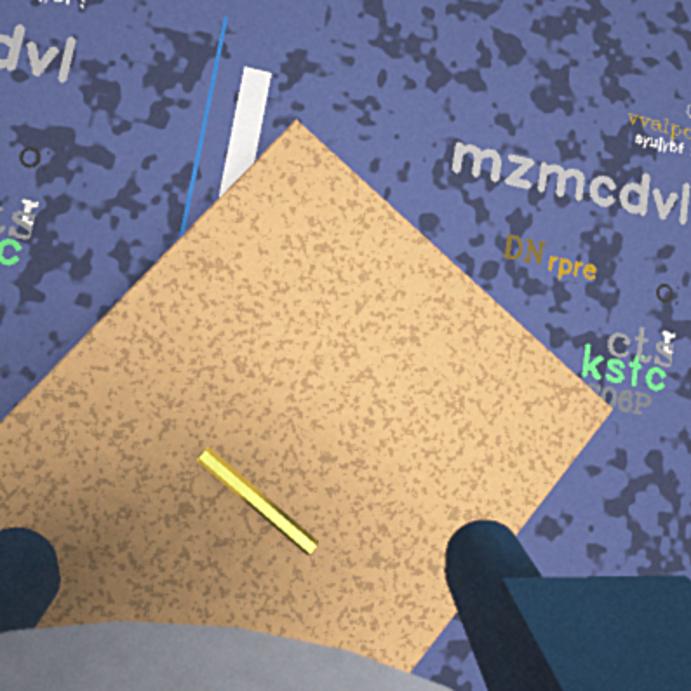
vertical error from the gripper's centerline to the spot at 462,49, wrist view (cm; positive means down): -12
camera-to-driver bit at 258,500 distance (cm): 16
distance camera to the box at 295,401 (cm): 17
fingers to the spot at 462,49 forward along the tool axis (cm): 15
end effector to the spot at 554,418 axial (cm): 8
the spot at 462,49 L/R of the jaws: right
